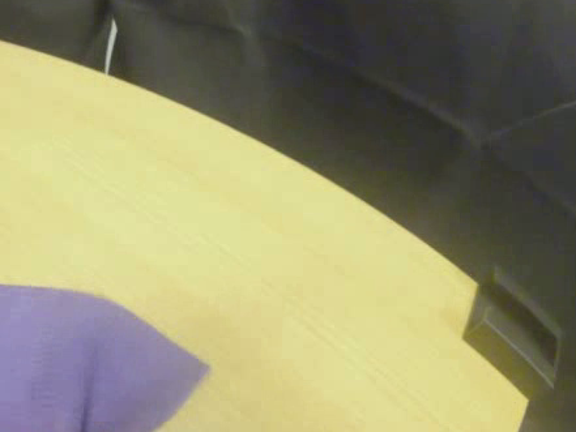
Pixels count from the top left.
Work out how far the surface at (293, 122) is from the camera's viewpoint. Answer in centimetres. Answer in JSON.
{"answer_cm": 65.6}

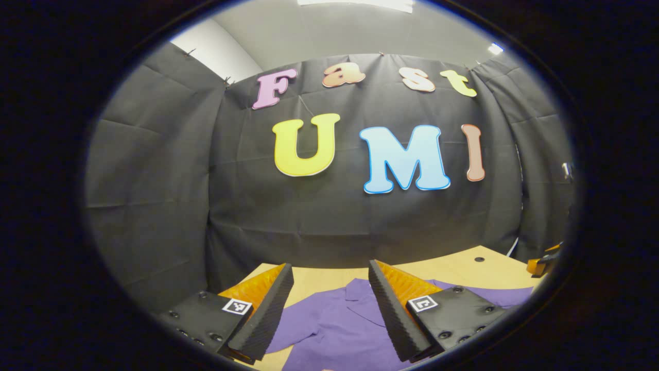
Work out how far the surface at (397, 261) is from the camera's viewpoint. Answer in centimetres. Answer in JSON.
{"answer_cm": 66.3}

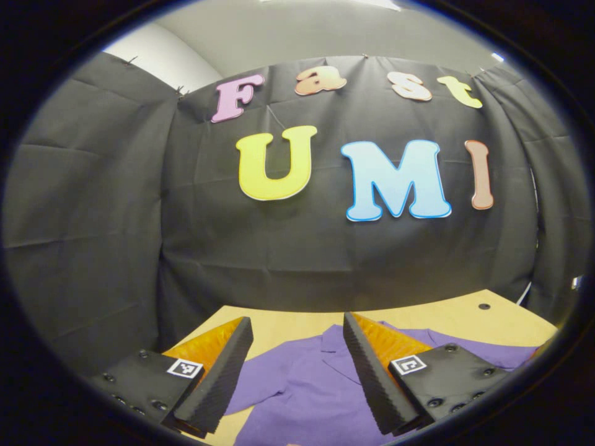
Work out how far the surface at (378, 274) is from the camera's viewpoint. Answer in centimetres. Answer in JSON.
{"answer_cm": 66.0}

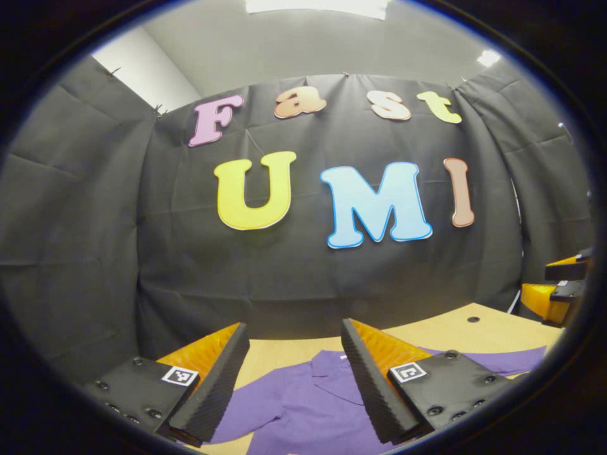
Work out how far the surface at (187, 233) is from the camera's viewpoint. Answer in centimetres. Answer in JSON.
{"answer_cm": 80.0}

